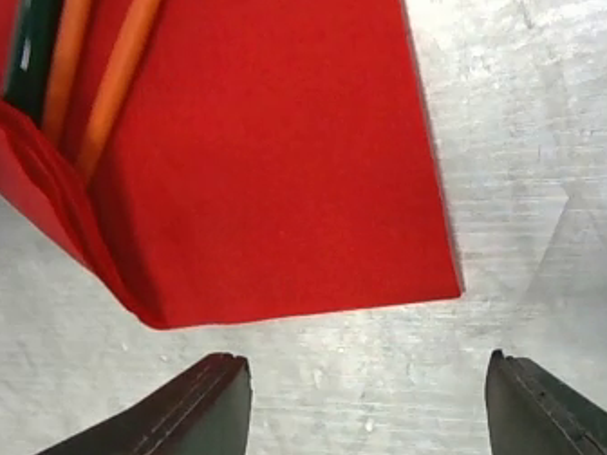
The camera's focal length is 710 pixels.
depth at the surface at (309, 18) ... 197 millimeters
farther from viewpoint the surface at (336, 58) vs the surface at (64, 130) ... The surface at (64, 130)
the surface at (398, 147) distance to camera ... 193 millimeters
the surface at (235, 183) z-depth ... 221 millimeters
